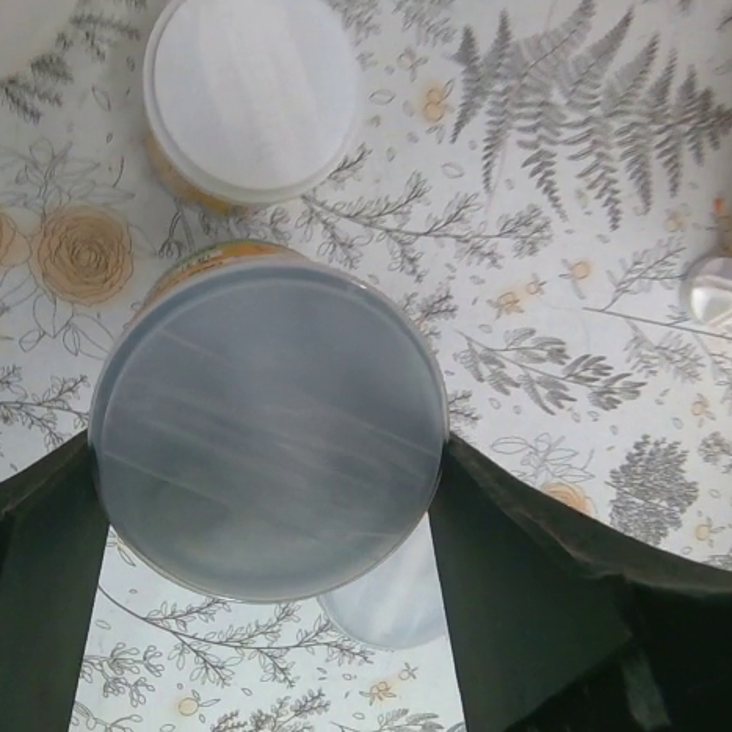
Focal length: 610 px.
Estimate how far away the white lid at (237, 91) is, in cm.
18.0
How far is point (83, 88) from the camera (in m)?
0.233
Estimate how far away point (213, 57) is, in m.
0.173
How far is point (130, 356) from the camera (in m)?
0.116
